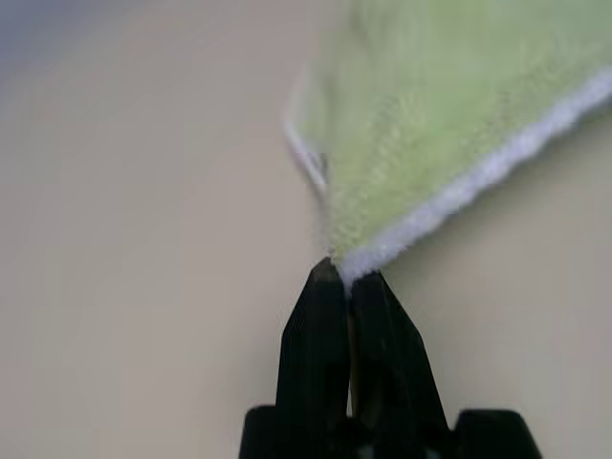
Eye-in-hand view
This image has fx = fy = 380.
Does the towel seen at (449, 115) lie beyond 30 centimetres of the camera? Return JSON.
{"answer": false}
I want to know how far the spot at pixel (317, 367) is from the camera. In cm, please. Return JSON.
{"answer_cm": 7.2}
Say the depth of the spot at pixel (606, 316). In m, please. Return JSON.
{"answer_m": 0.155}
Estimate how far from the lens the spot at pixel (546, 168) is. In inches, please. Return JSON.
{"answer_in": 7.7}
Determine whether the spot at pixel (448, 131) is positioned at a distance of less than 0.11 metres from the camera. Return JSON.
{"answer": false}
